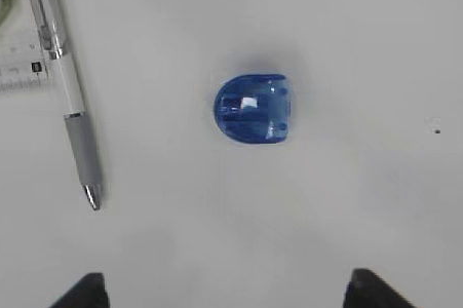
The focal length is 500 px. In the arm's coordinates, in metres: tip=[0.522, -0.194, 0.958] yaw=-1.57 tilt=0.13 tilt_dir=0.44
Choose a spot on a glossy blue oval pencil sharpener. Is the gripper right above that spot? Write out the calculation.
Glossy blue oval pencil sharpener: at (253, 104)
Spot straight below the gripper: (234, 140)
Error right in the image ≈ 0.009 m
Error up in the image ≈ 0.019 m
Image right, in the arm's axes = (cos(yaw), sin(yaw)) = (cos(-1.57), sin(-1.57)) = (0.001, -1.000)
Image up, in the arm's axes = (-sin(yaw), cos(yaw)) = (1.000, 0.001)
Move = error right × image right + error up × image up = 0.009 × (0.001, -1.000) + 0.019 × (1.000, 0.001) = (0.019, -0.009) m
Goal = tip + move = (0.522, -0.194) + (0.019, -0.009) = (0.541, -0.203) m
Distance to move = √(0.019² + (-0.009)²) = 0.021 m
Lined up (within 0.02 m)? 0.021 ≥ 0.02, so no
